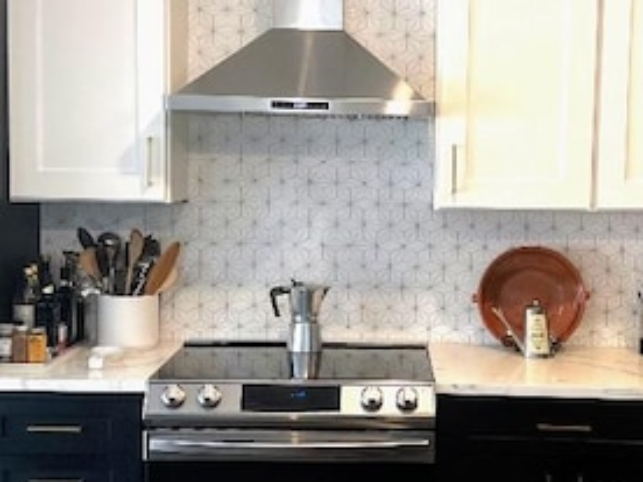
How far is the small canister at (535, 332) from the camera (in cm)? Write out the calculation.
Edge pixels: (537, 300), (537, 358)
True size ≈ 17.8 cm
Apparent size = 358 − 300 = 58 px
Focal length ≈ 1140 px
Depth = focal length × true size / apparent size = 1140 × 17.8 / 58 = 349.9 cm
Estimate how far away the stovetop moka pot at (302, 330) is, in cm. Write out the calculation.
Edge pixels: (302, 281), (290, 376)
True size ≈ 29.1 cm
Apparent size = √((302 − 290)² + (376 − 281)²) = 96 px
Depth = focal length × true size / apparent size = 1140 × 29.1 / 96 = 345.6 cm
